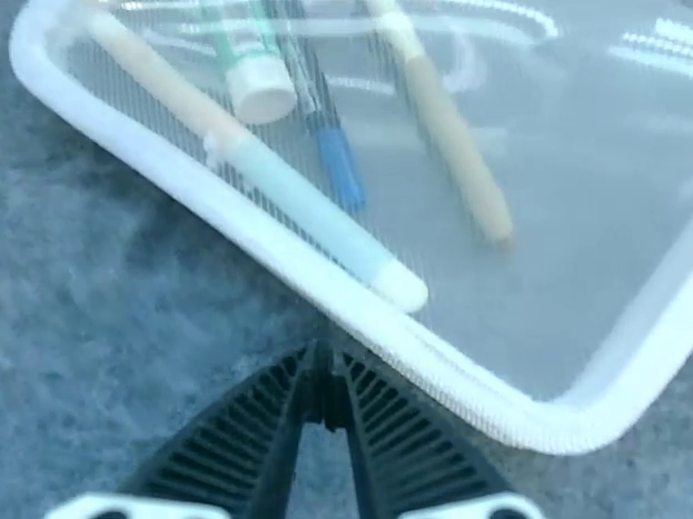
Could you tell me how far apart the glue stick near (253, 76) and the surface at (659, 190) really are (cm)? Round it. Digits only.
=> 14
Next, the distance between the surface at (31, 227) and the surface at (131, 127). Give it in cm. Round it. Digits only.
=> 5
Work out how far the surface at (621, 288) is from the surface at (309, 48). Give it in cm. Round it. Digits only.
=> 13
